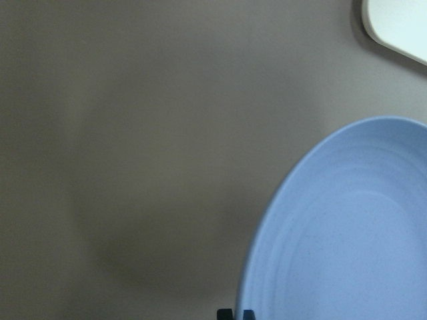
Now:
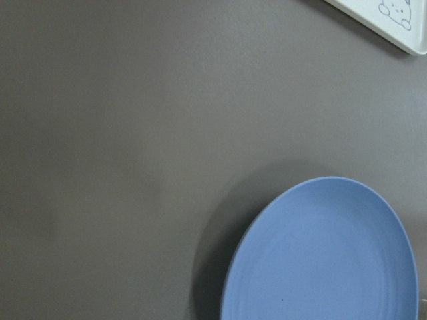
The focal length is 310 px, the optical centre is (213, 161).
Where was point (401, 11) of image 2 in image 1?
out of view
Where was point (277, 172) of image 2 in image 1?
hidden
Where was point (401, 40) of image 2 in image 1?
out of view
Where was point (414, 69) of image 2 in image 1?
out of view
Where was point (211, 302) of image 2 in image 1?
out of view
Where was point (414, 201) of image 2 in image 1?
out of view
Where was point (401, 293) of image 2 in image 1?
out of view
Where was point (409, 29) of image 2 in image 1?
out of view
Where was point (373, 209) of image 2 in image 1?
out of view
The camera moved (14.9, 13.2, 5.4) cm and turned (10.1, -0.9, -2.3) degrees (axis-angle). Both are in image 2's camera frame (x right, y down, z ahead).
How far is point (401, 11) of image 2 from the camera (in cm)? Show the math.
Same point in image 1: out of view, so can't triangulate
Estimated depth ≈ 37.1 cm
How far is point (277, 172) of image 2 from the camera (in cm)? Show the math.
Same point in image 1: hidden, so can't triangulate
Estimated depth ≈ 28.5 cm
